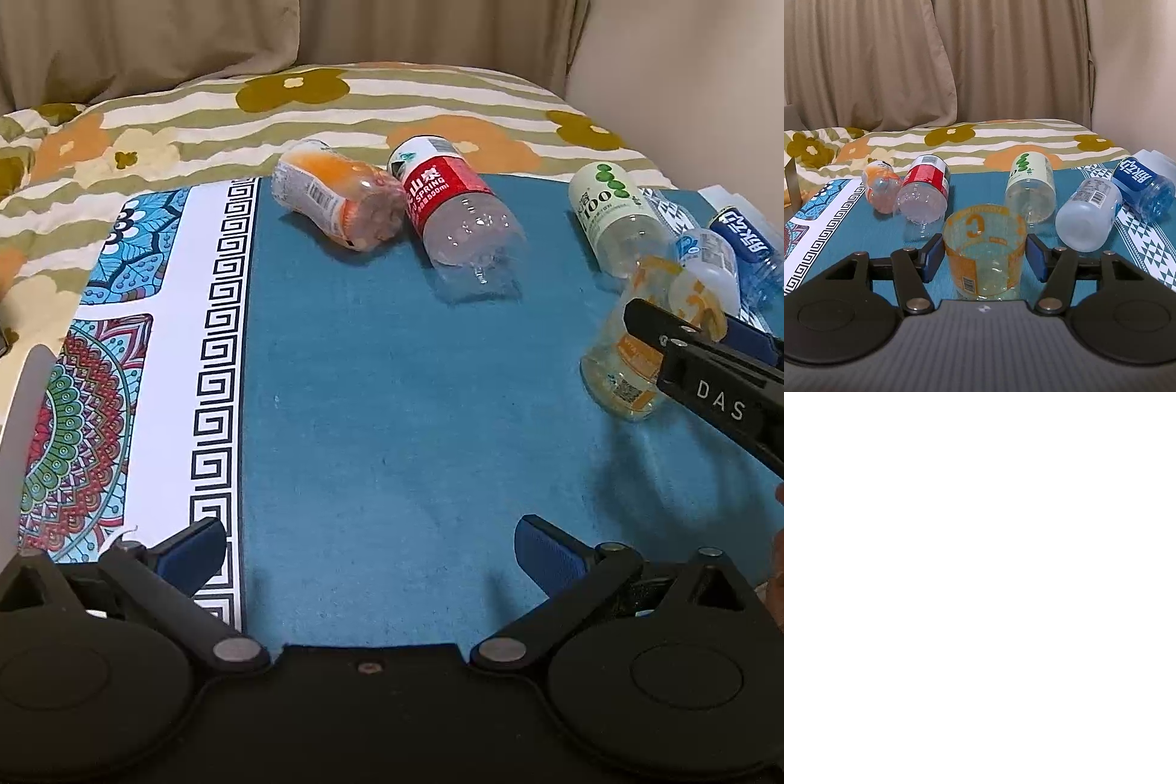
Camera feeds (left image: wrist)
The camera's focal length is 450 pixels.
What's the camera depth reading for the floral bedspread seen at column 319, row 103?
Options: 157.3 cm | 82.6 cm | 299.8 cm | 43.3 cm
82.6 cm
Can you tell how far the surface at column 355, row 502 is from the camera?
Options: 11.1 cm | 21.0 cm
21.0 cm
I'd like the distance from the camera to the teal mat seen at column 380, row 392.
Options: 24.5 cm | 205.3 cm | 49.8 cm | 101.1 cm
24.5 cm
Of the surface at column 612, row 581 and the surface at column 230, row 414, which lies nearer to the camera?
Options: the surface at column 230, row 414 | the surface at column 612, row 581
the surface at column 612, row 581
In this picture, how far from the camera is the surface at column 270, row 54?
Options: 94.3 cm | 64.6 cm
94.3 cm
